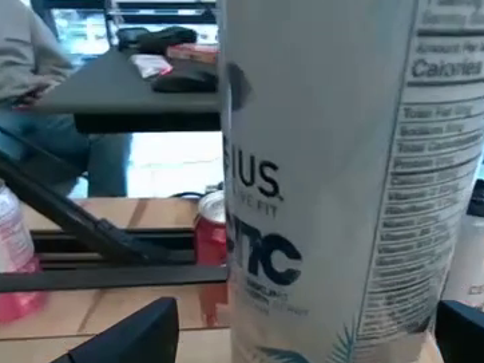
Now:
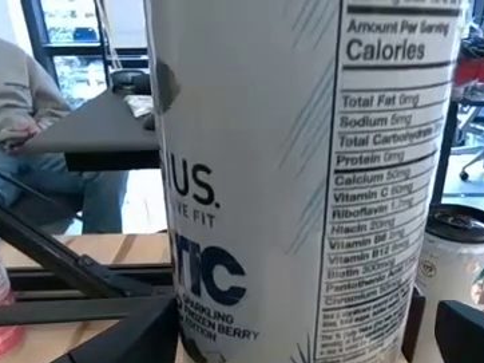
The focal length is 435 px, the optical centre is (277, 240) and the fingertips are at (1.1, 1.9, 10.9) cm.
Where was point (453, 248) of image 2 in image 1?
[469, 221]
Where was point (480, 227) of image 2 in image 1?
out of view
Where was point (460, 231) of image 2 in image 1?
[477, 204]
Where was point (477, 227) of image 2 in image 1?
out of view
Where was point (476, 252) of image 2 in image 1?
out of view
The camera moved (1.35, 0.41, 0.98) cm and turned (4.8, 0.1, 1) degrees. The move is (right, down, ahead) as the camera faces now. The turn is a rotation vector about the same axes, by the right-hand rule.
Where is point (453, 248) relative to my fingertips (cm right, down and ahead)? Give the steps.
Same point in image 1: (469, 221)
Lens distortion: small
Without the rotation = (469, 221) rotated by (-4.8, -0.1, -1) degrees = (468, 254)
Disparity in x = 468 − 453 = 15 px
Pixels from centre = 468 − 277 = 191 px
Depth = (focal length × move right − pixels from centre × move ahead) / disparity = (435 × 1.35 − 191 × 0.98) / 15 = (587.25 − 187.18) / 15 = 400.07 / 15 = 26.7 cm
Right of the camera = (x − centre x) × depth / focal length = (453 − 277) × 26.7 / 435 = 10.8 cm
Down from the camera = (y − centre y) × depth / focal length = (248 − 240) × 26.7 / 435 = 0.5 cm
From the fingertips = (right, down, depth) − fingertips = (10.8, 0.5, 26.7) − (1.1, 1.9, 10.9) = (9.7, -1.4, 15.8) cm
Between the fingers? no
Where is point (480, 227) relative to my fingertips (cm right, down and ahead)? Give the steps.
Same point in image 1: out of view, so can't triangulate
Depth by eye ≈ 28.3 cm
Right of the camera = (x − centre x) × depth / focal length = (480 − 277) × 28.3 / 435 = 13.2 cm
Down from the camera = (y − centre y) × depth / focal length = (227 − 240) × 28.3 / 435 = -0.8 cm
From the fingertips = (right, down, depth) − fingertips = (13.2, -0.8, 28.3) − (1.1, 1.9, 10.9) = (12.1, -2.7, 17.4) cm
Between the fingers? no
